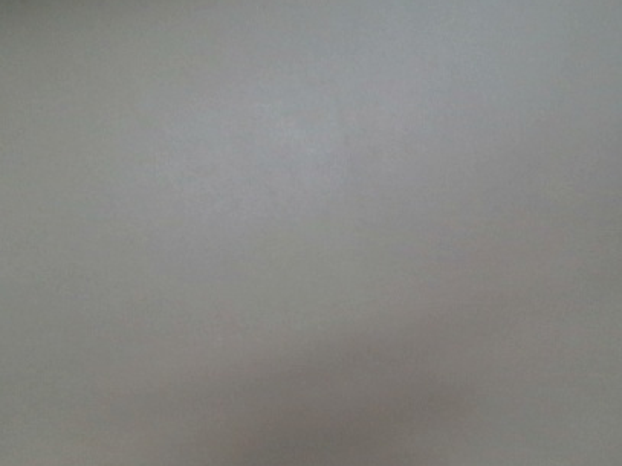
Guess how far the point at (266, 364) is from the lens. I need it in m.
Maybe 0.597 m.
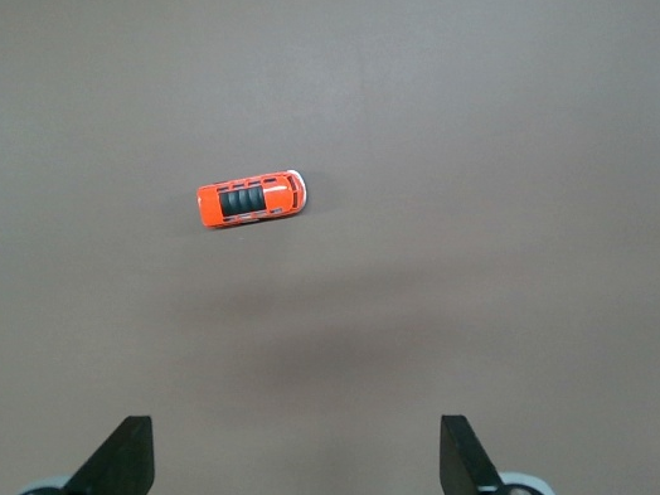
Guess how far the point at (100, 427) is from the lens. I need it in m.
Maybe 0.652 m.
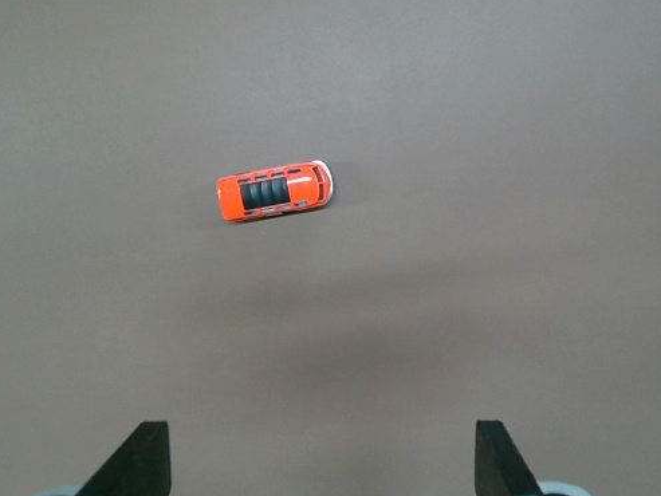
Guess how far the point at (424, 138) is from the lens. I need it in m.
Maybe 0.583 m.
